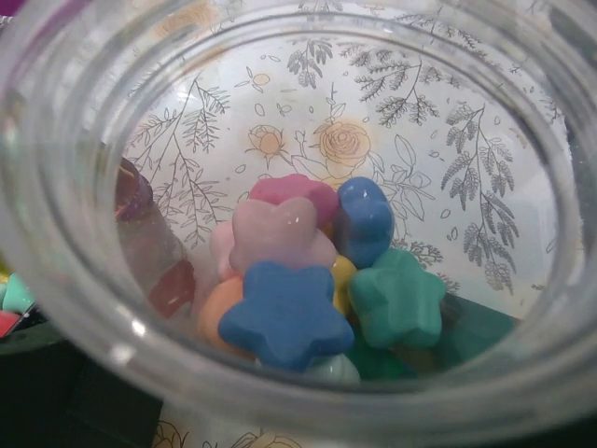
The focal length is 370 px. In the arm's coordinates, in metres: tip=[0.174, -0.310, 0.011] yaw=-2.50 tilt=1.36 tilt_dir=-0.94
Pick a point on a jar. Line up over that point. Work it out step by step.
Jar: pixel (420, 97)
Spot straight below the gripper: (287, 271)
Error right in the picture: about 0.073 m
Error up in the picture: about 0.104 m
Picture right, in the arm's axes = (cos(yaw), sin(yaw)) = (cos(-2.50), sin(-2.50)) = (-0.801, -0.598)
Picture up, in the arm's axes = (-sin(yaw), cos(yaw)) = (0.598, -0.801)
Move = error right * picture right + error up * picture up = 0.073 * (-0.801, -0.598) + 0.104 * (0.598, -0.801) = (0.004, -0.127) m
Target = tip + move = (0.174, -0.310) + (0.004, -0.127) = (0.178, -0.437) m
Distance to move = sqrt(0.004^2 + (-0.127)^2) = 0.127 m
Lined up before the move (within 0.02 m)? 0.127 >= 0.02, so no
